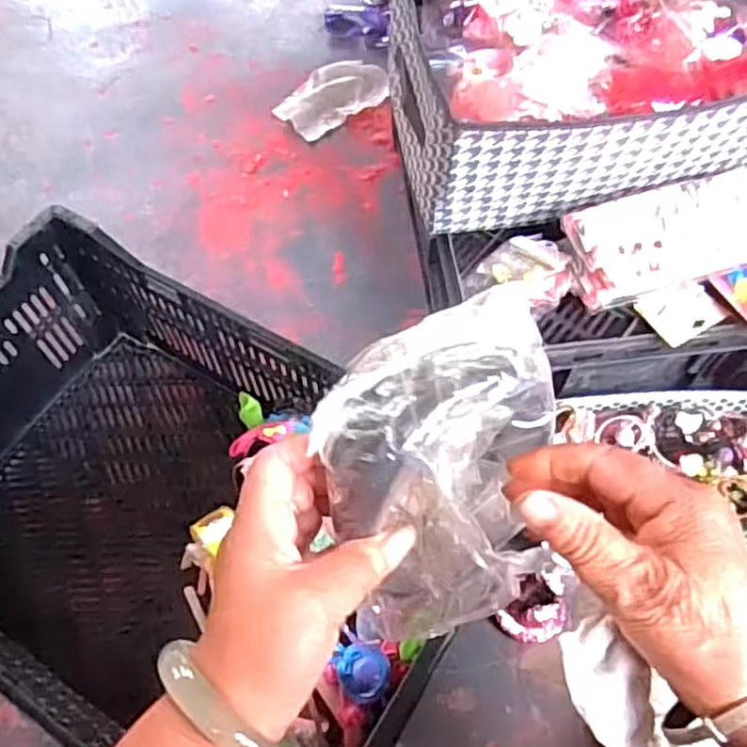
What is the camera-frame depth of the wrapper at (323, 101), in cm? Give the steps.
Edges: (285, 122), (382, 68)
Physical size parallel to the image plane ≈ 19.1 cm
Apparent size = √((382 − 285)² + (122 − 68)²) = 111 px
Focal length ≈ 710 px
Depth = focal length × physical size ÷ apparent size = 710 × 19.1 ÷ 111 = 122.2 cm
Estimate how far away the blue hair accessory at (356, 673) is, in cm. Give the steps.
Edges: (360, 642), (360, 704)
Physical size parallel to the image plane ≈ 5.5 cm
Apparent size = 704 − 642 = 62 px
Depth = focal length × physical size ÷ apparent size = 710 × 5.5 ÷ 62 = 63.0 cm
